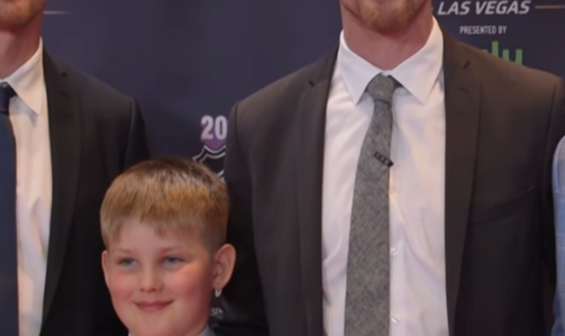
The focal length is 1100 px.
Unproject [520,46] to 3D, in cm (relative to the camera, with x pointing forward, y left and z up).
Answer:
(320, -70, 36)

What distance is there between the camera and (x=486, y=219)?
258 cm

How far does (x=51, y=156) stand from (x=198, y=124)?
66cm

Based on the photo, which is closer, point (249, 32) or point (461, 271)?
point (461, 271)

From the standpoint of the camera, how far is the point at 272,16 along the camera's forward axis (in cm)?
332

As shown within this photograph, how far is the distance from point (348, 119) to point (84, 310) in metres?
0.83

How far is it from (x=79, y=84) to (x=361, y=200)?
0.91 m

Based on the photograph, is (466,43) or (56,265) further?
(466,43)

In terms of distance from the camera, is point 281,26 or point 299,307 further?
point 281,26

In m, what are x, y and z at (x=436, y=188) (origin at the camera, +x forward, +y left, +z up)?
(2.61, -0.37, -0.05)

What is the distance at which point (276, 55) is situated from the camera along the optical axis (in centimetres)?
332

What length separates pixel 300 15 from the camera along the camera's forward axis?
331 cm

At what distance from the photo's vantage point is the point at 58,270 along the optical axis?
8.94 feet

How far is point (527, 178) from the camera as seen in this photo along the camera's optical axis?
2640mm

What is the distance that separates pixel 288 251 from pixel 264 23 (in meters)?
0.93

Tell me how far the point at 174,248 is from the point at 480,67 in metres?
0.87

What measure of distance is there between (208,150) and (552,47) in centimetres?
108

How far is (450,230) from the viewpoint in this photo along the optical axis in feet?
8.34

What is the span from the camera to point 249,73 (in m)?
3.34

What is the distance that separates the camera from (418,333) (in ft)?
8.32

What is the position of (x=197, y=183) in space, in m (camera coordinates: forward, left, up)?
(2.73, 0.21, -0.04)
